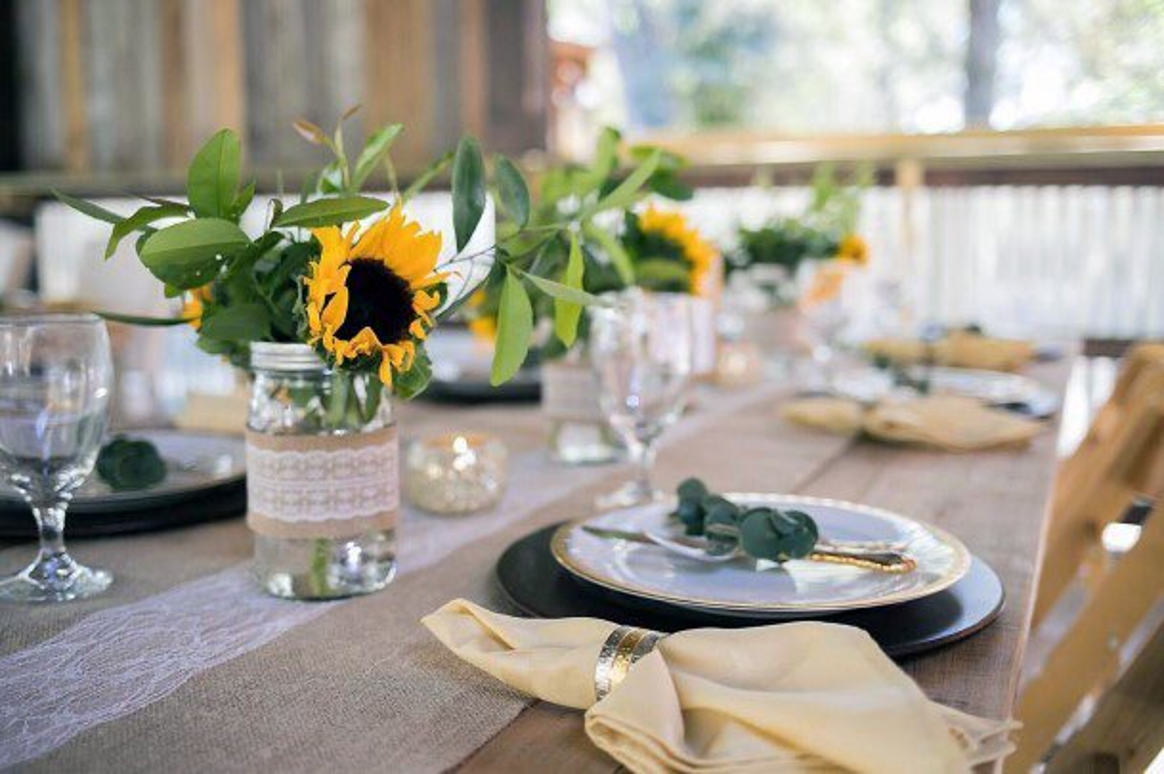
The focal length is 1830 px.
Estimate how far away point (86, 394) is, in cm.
122.1
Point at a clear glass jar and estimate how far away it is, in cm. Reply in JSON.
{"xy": [320, 476], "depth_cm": 119.1}
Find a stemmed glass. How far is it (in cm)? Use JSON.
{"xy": [641, 377], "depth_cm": 147.8}
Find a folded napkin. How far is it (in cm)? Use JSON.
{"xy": [918, 421], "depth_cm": 176.0}
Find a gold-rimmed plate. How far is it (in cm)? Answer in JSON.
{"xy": [769, 581], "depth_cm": 115.4}
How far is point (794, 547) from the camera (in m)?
1.165
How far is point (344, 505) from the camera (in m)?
1.199
